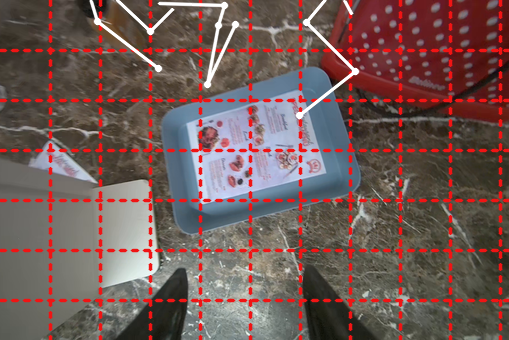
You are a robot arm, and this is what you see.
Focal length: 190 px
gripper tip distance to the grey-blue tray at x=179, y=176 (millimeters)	244
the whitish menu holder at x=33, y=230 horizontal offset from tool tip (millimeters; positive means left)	226
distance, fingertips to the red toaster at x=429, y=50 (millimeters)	299
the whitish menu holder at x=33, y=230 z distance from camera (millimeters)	202
